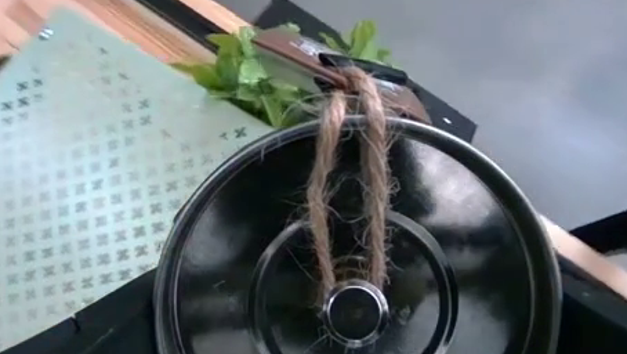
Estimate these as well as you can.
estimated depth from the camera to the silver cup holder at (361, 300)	8.3 cm
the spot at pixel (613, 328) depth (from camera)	6.9 cm
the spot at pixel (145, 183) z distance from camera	26.6 cm
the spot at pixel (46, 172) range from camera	27.4 cm
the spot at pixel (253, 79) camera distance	26.7 cm
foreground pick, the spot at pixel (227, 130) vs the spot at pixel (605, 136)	The spot at pixel (227, 130)
